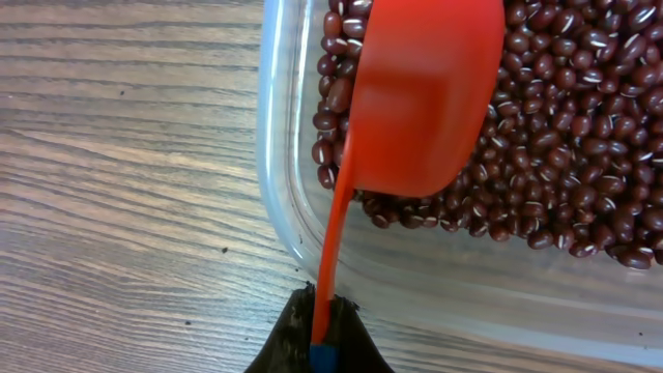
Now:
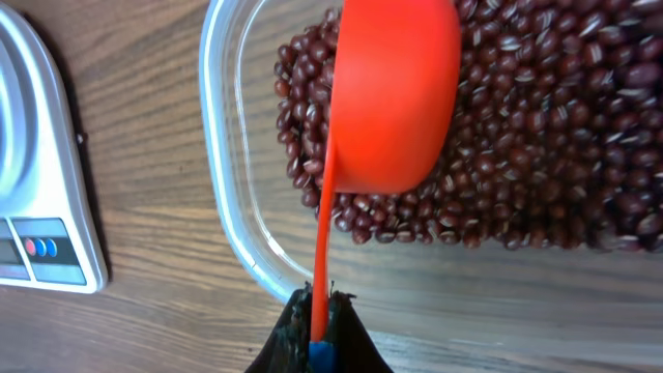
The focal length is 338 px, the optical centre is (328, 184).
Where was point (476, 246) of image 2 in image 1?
[504, 239]
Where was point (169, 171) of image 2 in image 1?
[101, 93]
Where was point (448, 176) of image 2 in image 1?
[480, 165]
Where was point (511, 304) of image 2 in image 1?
[485, 290]
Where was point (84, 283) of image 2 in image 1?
out of view
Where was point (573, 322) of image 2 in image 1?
[532, 309]
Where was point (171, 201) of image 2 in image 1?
[98, 133]
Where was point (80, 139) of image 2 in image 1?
out of view
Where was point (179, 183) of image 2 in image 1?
[116, 112]
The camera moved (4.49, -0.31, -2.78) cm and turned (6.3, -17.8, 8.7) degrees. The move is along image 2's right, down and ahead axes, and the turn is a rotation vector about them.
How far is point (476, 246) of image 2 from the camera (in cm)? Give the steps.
Same point in image 1: (504, 239)
Lens distortion: small
Corrected for the turn = (504, 239) rotated by (-6.3, 17.8, -8.7) degrees = (689, 253)
Parallax in x = 689 - 476 = 213 px
Pixels from centre = 689 - 328 = 361 px
Depth = (focal length × move right - pixels from centre × move ahead) / parallax = (338 × 4.49 - 361 × (-2.78)) / 213 = (1517.62 - (-1003.58)) / 213 = 2521.2 / 213 = 11.8 cm
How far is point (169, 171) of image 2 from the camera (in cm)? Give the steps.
Same point in image 1: (101, 93)
Lens distortion: small
Corrected for the turn = (101, 93) rotated by (-6.3, 17.8, -8.7) degrees = (226, 164)
Parallax in x = 226 - 169 = 57 px
Pixels from centre = 226 - 328 = -102 px
Depth = (focal length × move right - pixels from centre × move ahead) / parallax = (338 × 4.49 - (-102) × (-2.78)) / 57 = (1517.62 - 283.56) / 57 = 1234.06 / 57 = 21.7 cm
